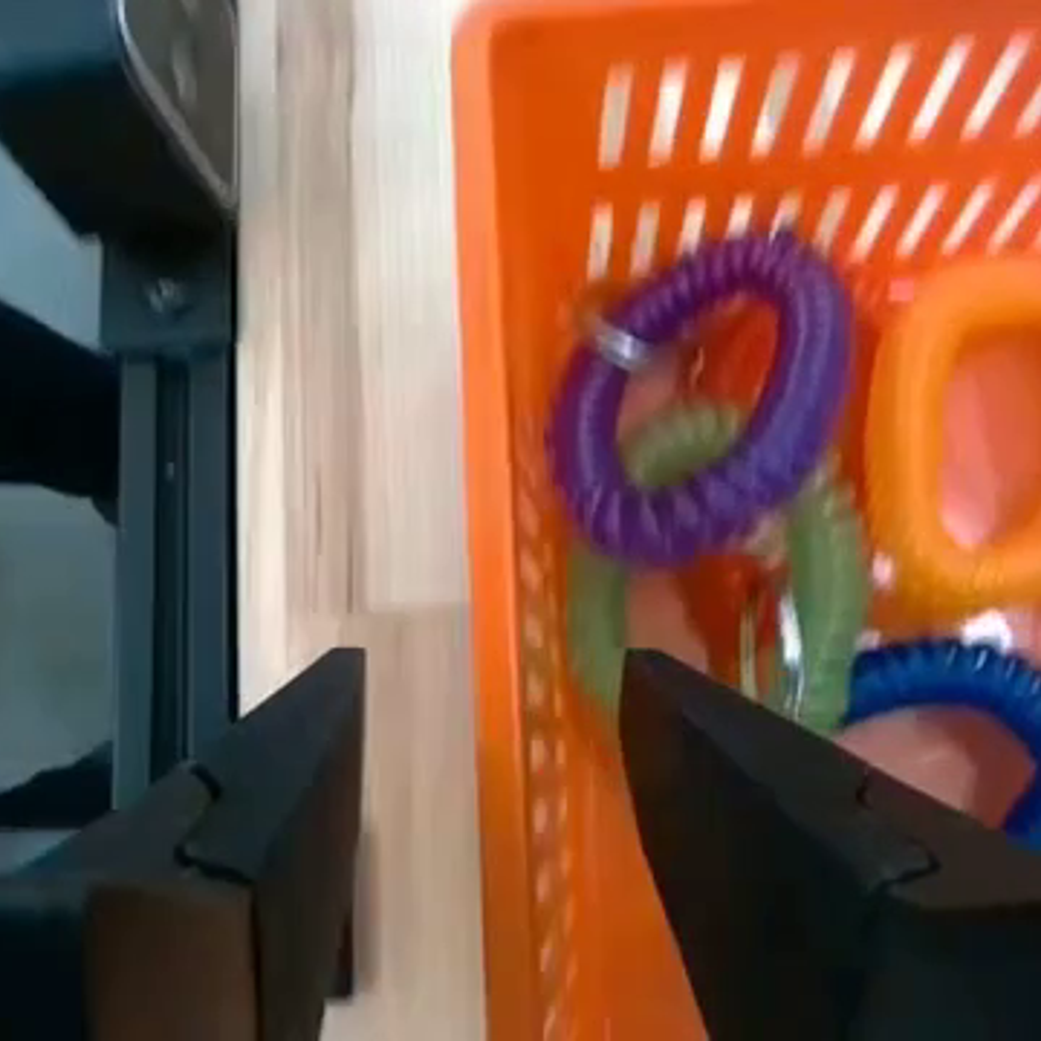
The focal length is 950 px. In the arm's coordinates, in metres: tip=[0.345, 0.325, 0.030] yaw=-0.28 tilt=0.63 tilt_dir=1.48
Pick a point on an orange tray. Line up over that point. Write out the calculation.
Orange tray: pixel (510, 435)
Where the gripper would land: (495, 684)
Error right in the image ≈ 0.002 m
Error up in the image ≈ 0.025 m
Image right, in the arm's axes = (cos(yaw), sin(yaw)) = (cos(-0.28), sin(-0.28)) = (0.961, -0.276)
Image up, in the arm's axes = (-sin(yaw), cos(yaw)) = (0.276, 0.961)
Move = error right × image right + error up × image up = 0.002 × (0.961, -0.276) + 0.025 × (0.276, 0.961) = (0.009, 0.023) m
Goal = tip + move = (0.345, 0.325) + (0.009, 0.023) = (0.354, 0.348) m
Length of the move = √(0.009² + 0.023²) = 0.025 m
Lined up to begin with (within 0.02 m)? 0.025 ≥ 0.02, so no
